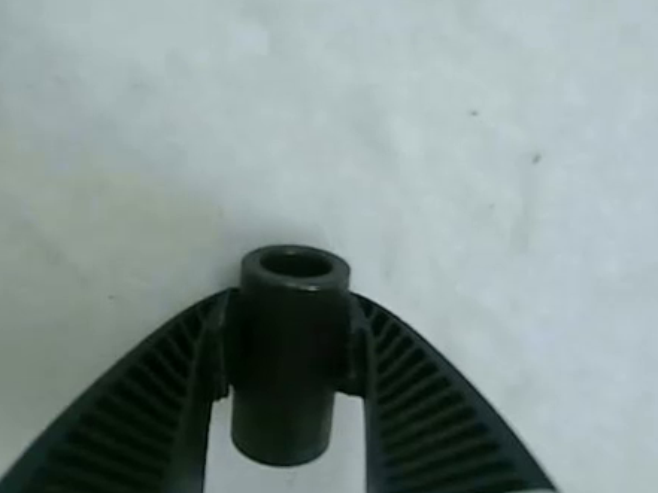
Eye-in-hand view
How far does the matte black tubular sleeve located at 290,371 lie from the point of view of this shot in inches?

4.7 inches.

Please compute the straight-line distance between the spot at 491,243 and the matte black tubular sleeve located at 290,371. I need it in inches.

1.8 inches.

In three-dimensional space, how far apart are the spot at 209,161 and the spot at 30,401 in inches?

2.4 inches.

